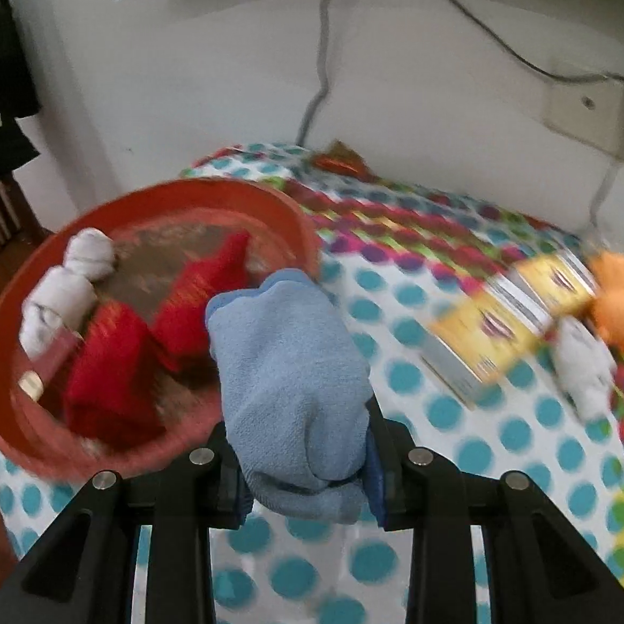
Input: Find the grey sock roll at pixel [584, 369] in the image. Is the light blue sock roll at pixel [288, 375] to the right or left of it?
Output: Left
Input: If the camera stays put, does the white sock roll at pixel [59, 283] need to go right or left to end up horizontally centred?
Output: Right
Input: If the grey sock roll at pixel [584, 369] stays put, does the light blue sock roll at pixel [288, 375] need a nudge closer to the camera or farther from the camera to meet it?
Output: Farther
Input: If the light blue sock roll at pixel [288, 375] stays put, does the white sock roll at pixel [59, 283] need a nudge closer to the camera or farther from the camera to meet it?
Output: Closer
